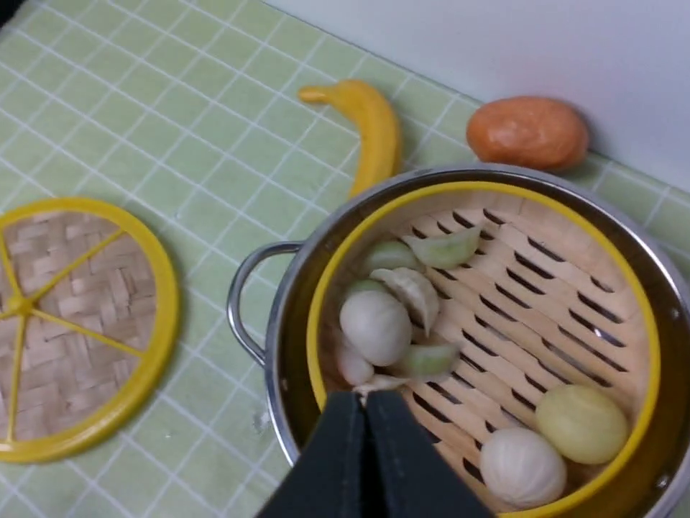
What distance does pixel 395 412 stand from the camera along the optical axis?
10.5 cm

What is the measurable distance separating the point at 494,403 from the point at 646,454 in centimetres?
9.0

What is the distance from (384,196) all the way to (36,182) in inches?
14.04

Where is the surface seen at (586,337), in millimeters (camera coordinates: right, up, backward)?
(155, -50, -421)

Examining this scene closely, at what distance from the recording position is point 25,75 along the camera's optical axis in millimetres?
677

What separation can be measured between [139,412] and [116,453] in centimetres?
3.2

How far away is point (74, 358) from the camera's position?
48.4cm

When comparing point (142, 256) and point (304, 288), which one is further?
point (142, 256)

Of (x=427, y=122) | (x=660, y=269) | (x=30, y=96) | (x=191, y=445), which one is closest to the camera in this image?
(x=660, y=269)

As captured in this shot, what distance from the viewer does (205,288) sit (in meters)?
0.533

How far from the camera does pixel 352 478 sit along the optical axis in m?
0.085

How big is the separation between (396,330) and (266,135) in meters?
0.270

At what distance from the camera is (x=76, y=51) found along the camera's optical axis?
0.681m

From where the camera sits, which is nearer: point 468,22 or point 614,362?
point 614,362

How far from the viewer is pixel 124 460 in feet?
1.562

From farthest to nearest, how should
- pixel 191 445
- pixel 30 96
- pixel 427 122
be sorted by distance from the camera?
pixel 30 96
pixel 427 122
pixel 191 445

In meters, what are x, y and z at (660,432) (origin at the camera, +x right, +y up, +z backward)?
(0.181, -0.099, -0.374)

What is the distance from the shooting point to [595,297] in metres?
0.429

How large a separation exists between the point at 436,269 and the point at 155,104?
342 millimetres

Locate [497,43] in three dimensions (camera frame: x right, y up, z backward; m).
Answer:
(0.118, 0.166, -0.508)

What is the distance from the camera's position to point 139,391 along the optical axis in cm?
47.3

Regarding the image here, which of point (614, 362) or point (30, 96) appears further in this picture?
point (30, 96)

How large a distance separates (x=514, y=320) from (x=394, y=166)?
0.548 ft
